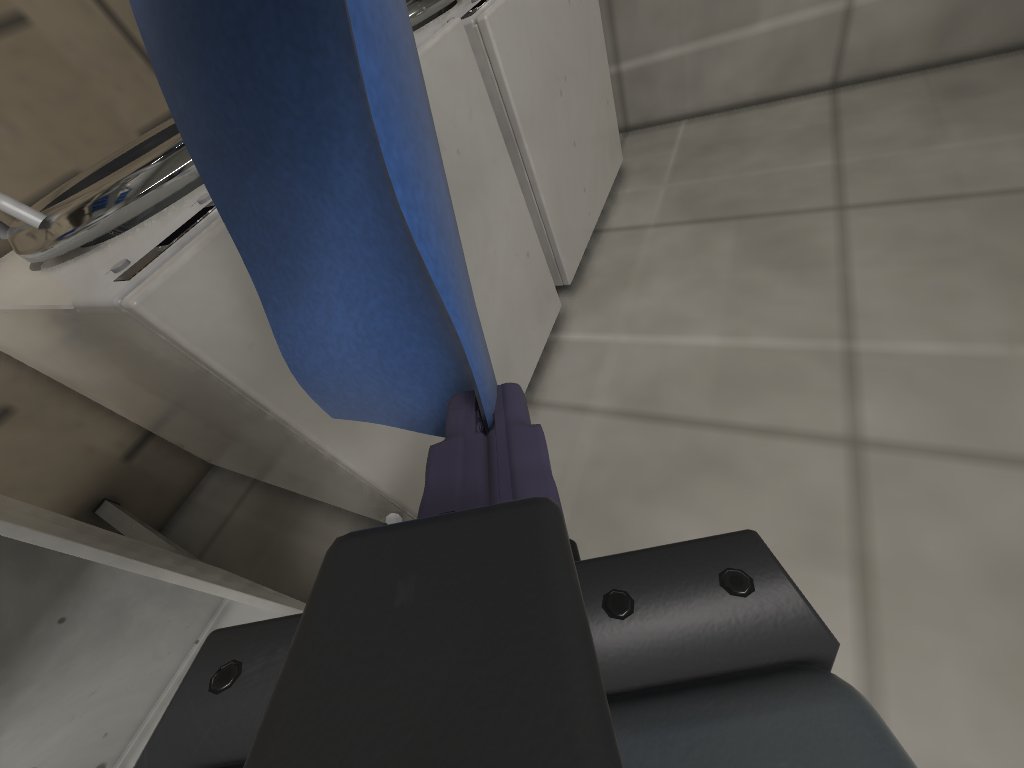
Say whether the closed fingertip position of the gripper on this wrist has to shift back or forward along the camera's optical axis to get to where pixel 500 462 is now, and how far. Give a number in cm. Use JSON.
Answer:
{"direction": "back", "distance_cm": 4.5}

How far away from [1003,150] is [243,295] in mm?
1409

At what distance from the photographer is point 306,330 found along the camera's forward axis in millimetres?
195

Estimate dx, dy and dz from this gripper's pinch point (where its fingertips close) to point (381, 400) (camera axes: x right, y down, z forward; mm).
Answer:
(-55, -5, 44)

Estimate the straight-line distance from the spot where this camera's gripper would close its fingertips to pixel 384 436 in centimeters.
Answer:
42.2

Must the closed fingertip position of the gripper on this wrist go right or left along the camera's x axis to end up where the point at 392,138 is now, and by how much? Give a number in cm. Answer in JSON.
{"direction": "left", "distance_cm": 2.1}

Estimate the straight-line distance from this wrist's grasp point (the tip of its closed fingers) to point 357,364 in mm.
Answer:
76

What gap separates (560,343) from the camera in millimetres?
970

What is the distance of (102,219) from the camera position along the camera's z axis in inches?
19.22

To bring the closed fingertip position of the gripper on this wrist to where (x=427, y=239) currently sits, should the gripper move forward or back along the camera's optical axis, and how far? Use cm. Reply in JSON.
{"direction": "back", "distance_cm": 4.7}

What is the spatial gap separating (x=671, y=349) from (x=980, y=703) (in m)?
0.600

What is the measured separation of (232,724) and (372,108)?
116 mm

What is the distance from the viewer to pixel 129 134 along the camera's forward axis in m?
0.941

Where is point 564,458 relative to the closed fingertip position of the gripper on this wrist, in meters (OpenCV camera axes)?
(0.106, 0.126, 0.624)

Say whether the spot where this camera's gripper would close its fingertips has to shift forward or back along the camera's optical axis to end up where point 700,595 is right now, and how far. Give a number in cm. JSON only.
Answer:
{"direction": "back", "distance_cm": 9.6}

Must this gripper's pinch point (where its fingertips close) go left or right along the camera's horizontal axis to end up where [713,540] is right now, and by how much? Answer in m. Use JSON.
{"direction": "right", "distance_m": 0.041}

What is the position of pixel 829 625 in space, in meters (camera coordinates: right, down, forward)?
(0.389, 0.296, 0.512)

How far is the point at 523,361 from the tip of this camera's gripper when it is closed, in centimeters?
71.1

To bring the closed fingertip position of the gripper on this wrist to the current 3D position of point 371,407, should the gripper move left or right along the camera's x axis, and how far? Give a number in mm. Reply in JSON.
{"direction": "left", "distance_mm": 63}

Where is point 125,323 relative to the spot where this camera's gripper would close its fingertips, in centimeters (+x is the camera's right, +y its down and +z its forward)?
(-31.8, -6.4, 19.4)
